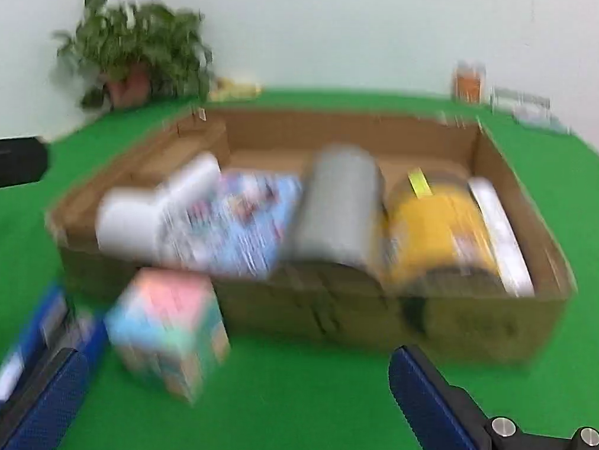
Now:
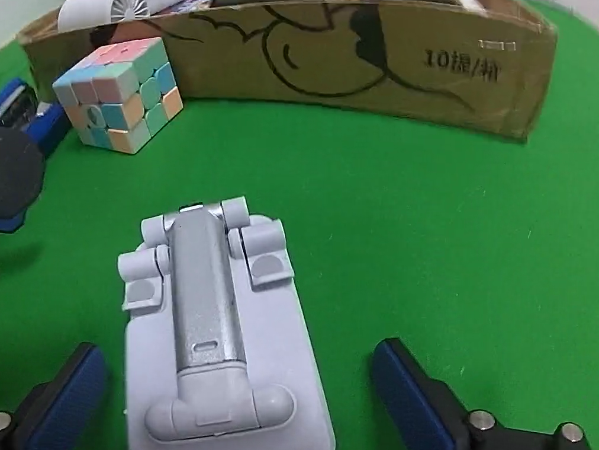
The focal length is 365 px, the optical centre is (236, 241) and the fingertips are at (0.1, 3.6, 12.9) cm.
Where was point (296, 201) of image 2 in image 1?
out of view
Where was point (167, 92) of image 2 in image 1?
[215, 336]
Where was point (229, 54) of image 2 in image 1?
[280, 314]
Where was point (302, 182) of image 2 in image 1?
[344, 440]
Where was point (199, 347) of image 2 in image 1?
out of view
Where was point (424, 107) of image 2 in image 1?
[449, 353]
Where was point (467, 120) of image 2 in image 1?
[483, 361]
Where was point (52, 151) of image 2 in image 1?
[99, 373]
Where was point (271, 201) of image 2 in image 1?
out of view
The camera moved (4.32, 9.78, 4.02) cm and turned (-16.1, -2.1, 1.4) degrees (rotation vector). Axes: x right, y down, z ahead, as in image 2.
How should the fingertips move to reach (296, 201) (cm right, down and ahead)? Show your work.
Same point in image 1: out of view, so can't triangulate
Depth ~ 17.2 cm
Right of the camera = (x - centre x) * depth / focal length = (296 - 236) * 17.2 / 365 = 2.8 cm
Down from the camera = (y - centre y) * depth / focal length = (201 - 241) * 17.2 / 365 = -1.9 cm
From the fingertips = (right, down, depth) - fingertips = (2.8, -1.9, 17.2) - (0.1, 3.6, 12.9) = (2.7, -5.5, 4.3) cm
Is that point where the fingertips would close? no
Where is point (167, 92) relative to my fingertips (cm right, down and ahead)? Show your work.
Same point in image 1: (215, 336)
Lens distortion: too large to triangulate
Depth ~ 22.4 cm
Right of the camera ~ -4.6 cm
Down from the camera ~ -9.8 cm
From the fingertips = (right, down, depth) - fingertips = (-4.6, -9.8, 22.4) - (0.1, 3.6, 12.9) = (-4.7, -13.4, 9.5) cm
Is that point where the fingertips would close? no
